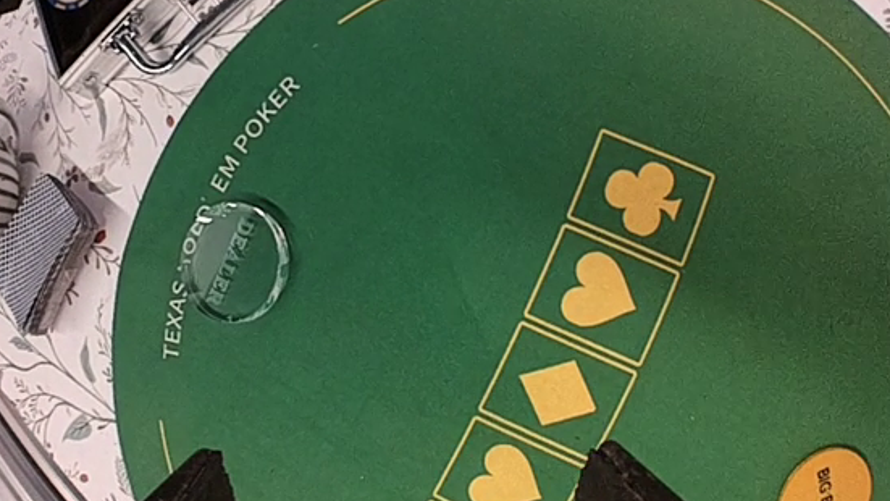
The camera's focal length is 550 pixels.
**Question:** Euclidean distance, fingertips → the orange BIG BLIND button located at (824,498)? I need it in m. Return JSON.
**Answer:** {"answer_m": 0.213}

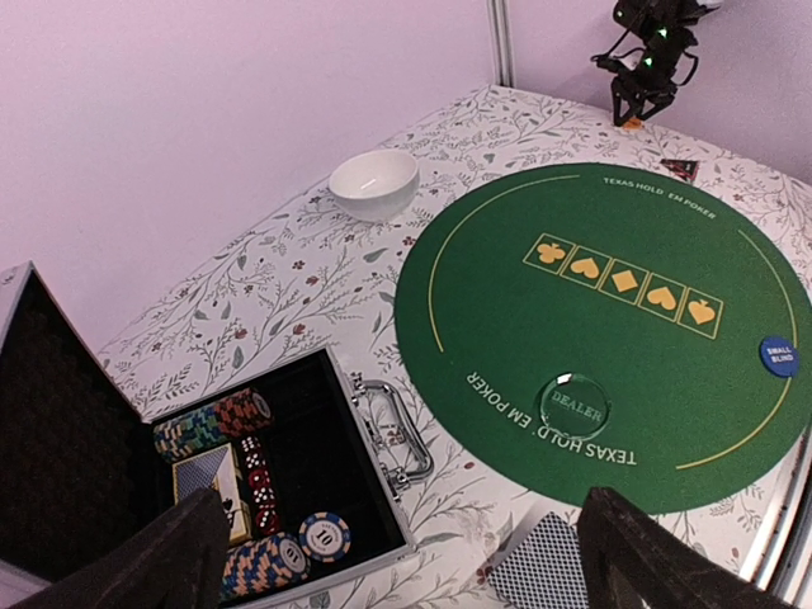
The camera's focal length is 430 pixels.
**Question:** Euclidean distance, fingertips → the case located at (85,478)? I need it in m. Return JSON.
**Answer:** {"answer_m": 0.285}

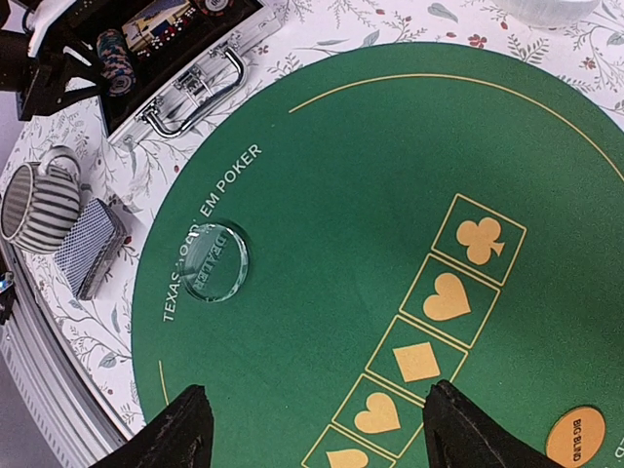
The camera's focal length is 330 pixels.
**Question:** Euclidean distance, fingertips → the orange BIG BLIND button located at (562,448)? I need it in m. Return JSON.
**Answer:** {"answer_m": 0.206}

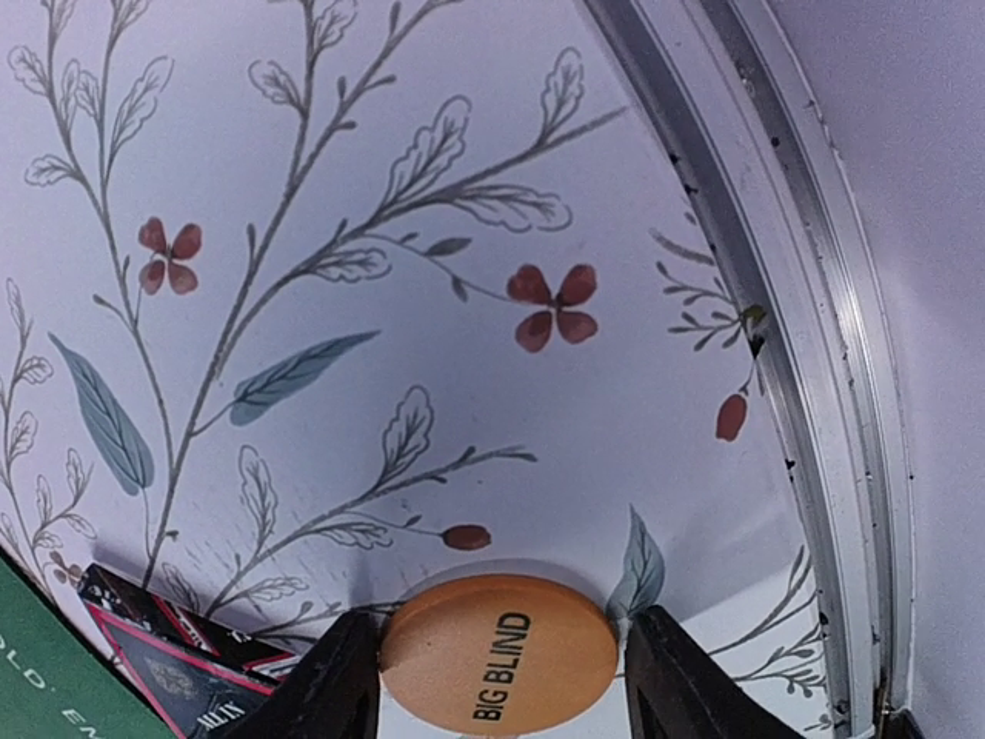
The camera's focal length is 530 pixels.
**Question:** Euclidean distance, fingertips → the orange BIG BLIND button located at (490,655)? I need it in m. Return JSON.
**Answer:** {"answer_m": 0.005}

